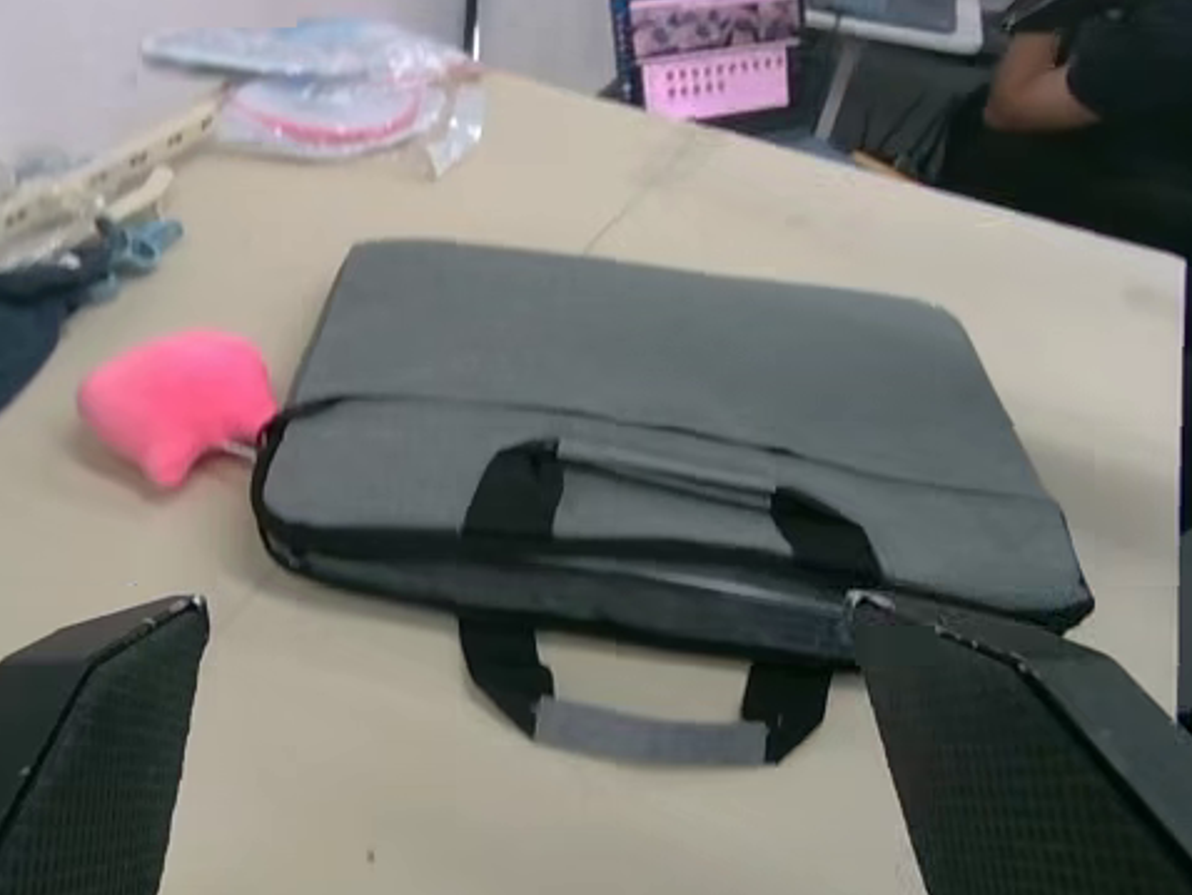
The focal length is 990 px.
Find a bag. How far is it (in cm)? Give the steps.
Position in the image: (524, 440)
Edges: (257, 465), (1078, 568)
Span in the image = √((1078 − 257)² + (568 − 465)²) = 827 px
True span ≈ 37.6 cm
Depth = focal length × true span ÷ span in the image = 990 × 37.6 ÷ 827 = 45.0 cm
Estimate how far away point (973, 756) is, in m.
0.080
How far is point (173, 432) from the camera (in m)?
0.499
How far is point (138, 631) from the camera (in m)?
0.086
